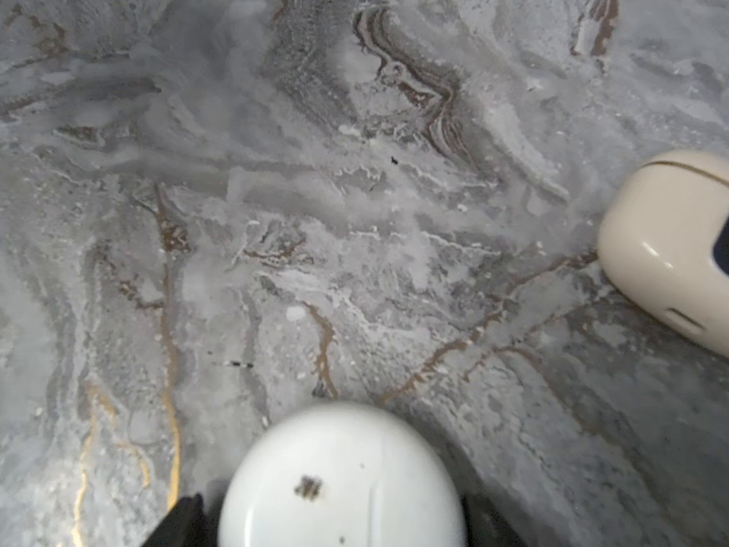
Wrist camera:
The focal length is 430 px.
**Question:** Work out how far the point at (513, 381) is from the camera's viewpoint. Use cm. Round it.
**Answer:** 12 centimeters

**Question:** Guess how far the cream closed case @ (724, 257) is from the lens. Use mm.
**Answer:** 108 millimeters

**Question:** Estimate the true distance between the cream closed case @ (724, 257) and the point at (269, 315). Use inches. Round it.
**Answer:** 4 inches

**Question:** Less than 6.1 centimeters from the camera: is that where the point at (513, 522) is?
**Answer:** Nope

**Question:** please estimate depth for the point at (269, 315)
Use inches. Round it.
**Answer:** 5 inches

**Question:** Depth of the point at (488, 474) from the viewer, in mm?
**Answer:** 105 millimeters

